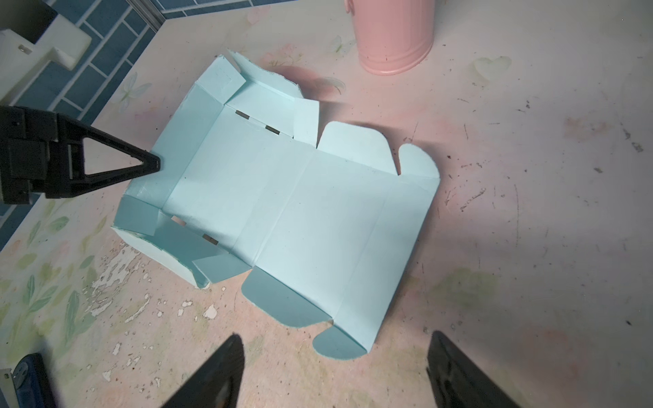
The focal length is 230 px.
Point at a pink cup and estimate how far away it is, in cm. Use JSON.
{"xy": [393, 24], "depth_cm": 23.6}
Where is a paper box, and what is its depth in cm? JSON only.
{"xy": [311, 214], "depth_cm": 24.3}
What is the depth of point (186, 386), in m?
0.069
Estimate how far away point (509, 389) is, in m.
0.155
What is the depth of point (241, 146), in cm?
28.7
